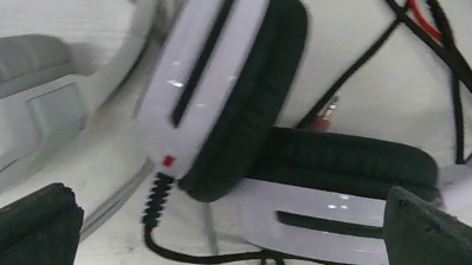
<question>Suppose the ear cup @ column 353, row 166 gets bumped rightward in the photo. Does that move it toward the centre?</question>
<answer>No.</answer>
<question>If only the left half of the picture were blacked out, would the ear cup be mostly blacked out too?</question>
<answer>No.</answer>
